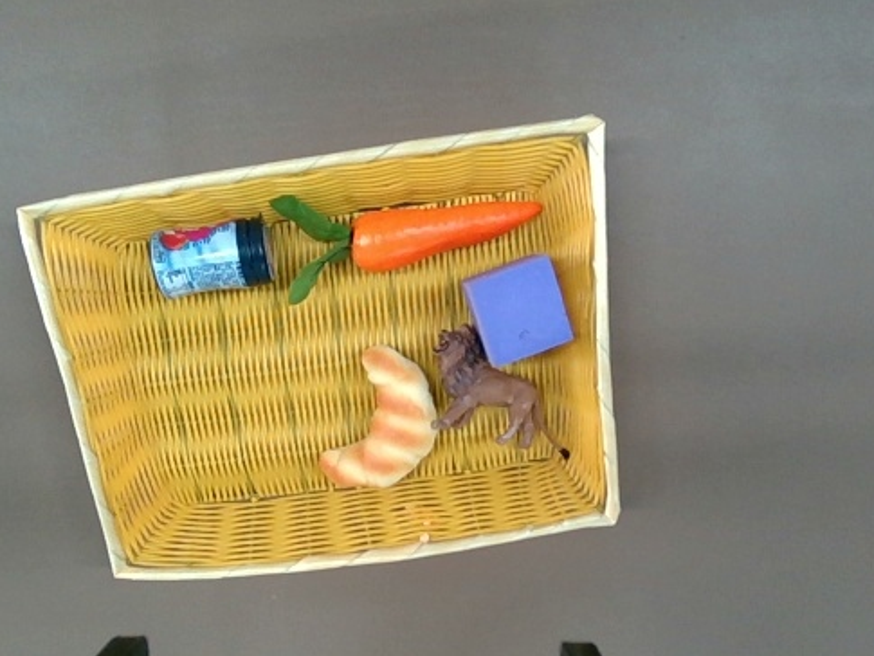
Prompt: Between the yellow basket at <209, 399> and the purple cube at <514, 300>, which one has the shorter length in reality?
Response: purple cube

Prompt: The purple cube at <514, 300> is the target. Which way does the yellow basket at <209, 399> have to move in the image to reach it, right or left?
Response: right

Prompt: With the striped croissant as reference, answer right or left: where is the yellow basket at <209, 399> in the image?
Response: left

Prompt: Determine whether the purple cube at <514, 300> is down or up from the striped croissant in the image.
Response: up

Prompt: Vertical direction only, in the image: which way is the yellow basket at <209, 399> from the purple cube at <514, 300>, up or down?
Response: down

